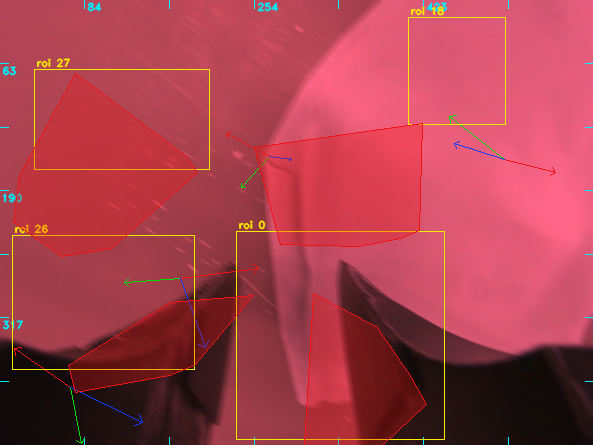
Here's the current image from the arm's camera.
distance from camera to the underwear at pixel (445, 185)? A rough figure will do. 160 millimeters.
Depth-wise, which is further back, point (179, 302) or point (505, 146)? Point (505, 146).
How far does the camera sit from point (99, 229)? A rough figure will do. 161 millimeters.
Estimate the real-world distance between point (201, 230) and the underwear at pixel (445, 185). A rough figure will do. 110 millimeters.
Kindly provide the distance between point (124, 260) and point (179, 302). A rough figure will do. 79 millimeters.
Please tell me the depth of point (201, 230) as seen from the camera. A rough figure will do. 163 millimeters.
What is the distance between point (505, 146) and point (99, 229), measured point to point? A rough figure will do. 182 millimeters.
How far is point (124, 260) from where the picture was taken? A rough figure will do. 166 millimeters.
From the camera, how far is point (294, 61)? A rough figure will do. 144 millimeters.
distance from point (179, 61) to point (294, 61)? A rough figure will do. 46 millimeters.
